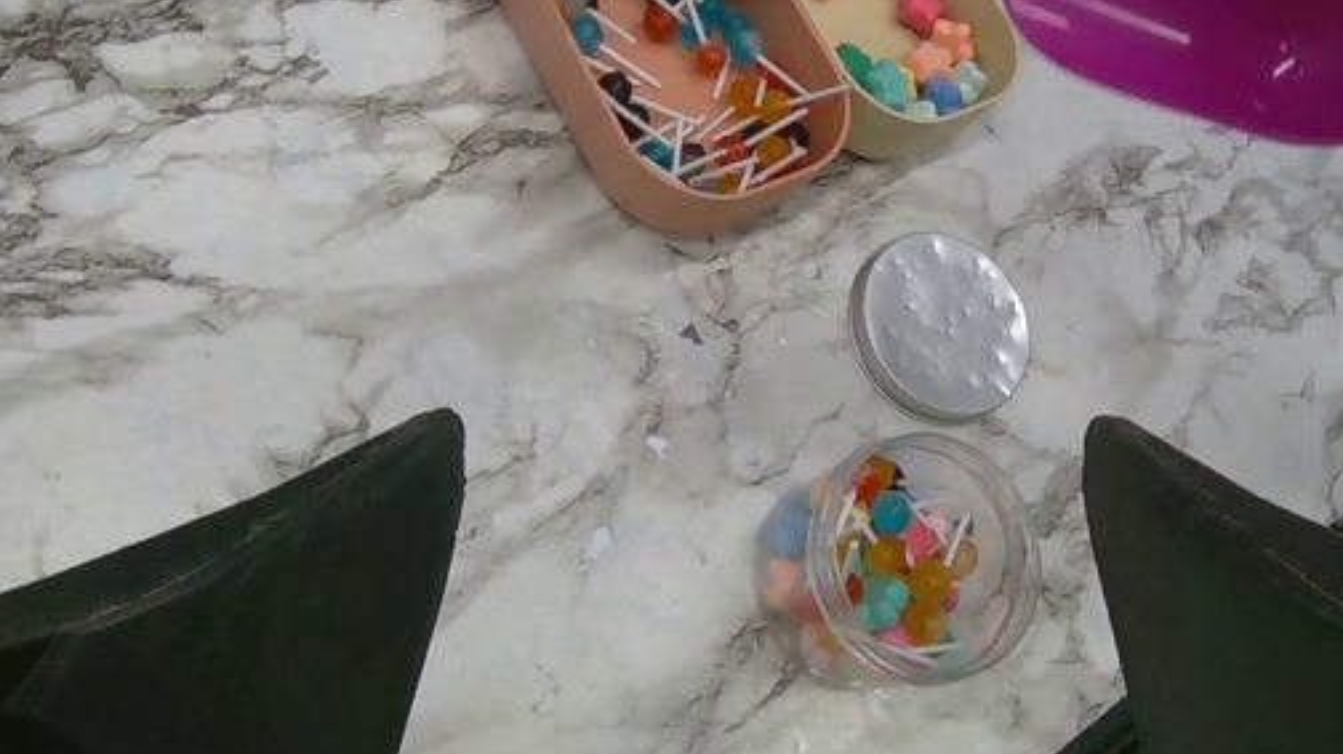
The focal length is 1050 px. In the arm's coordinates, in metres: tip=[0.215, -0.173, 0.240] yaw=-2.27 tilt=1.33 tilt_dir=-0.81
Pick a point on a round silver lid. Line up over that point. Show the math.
Round silver lid: at (936, 315)
Spot straight below the gripper: (509, 633)
Offset right in the picture ≈ 0.159 m
Offset up in the picture ≈ 0.137 m
Picture right, in the arm's axes = (cos(yaw), sin(yaw)) = (cos(-2.27), sin(-2.27)) = (-0.644, -0.765)
Picture up, in the arm's axes = (-sin(yaw), cos(yaw)) = (0.765, -0.644)
Move = offset right × picture right + offset up × picture up = 0.159 × (-0.644, -0.765) + 0.137 × (0.765, -0.644) = (0.002, -0.210) m
Goal = tip + move = (0.215, -0.173) + (0.002, -0.210) = (0.217, -0.383) m
Distance to move = √(0.002² + (-0.210)²) = 0.210 m
Lined up already (within 0.02 m)? 0.210 ≥ 0.02, so no
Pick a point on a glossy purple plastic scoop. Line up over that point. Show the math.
Glossy purple plastic scoop: at (1275, 27)
Spot straight below the gripper: (509, 633)
Offset right in the picture ≈ 0.166 m
Offset up in the picture ≈ 0.154 m
Picture right, in the arm's axes = (cos(yaw), sin(yaw)) = (cos(-2.27), sin(-2.27)) = (-0.644, -0.765)
Picture up, in the arm's axes = (-sin(yaw), cos(yaw)) = (0.765, -0.644)
Move = offset right × picture right + offset up × picture up = 0.166 × (-0.644, -0.765) + 0.154 × (0.765, -0.644) = (0.011, -0.226) m
Goal = tip + move = (0.215, -0.173) + (0.011, -0.226) = (0.226, -0.399) m
Distance to move = √(0.011² + (-0.226)²) = 0.226 m
Lined up already (within 0.02 m)? 0.226 ≥ 0.02, so no
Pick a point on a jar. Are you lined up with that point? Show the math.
Jar: at (896, 563)
Spot straight below the gripper: (509, 633)
Offset right in the picture ≈ 0.123 m
Offset up in the picture ≈ 0.026 m
Picture right, in the arm's axes = (cos(yaw), sin(yaw)) = (cos(-2.27), sin(-2.27)) = (-0.644, -0.765)
Picture up, in the arm's axes = (-sin(yaw), cos(yaw)) = (0.765, -0.644)
Move = offset right × picture right + offset up × picture up = 0.123 × (-0.644, -0.765) + 0.026 × (0.765, -0.644) = (-0.059, -0.111) m
Goal = tip + move = (0.215, -0.173) + (-0.059, -0.111) = (0.156, -0.284) m
Distance to move = √((-0.059)² + (-0.111)²) = 0.126 m
Lined up (within 0.02 m)? 0.126 ≥ 0.02, so no
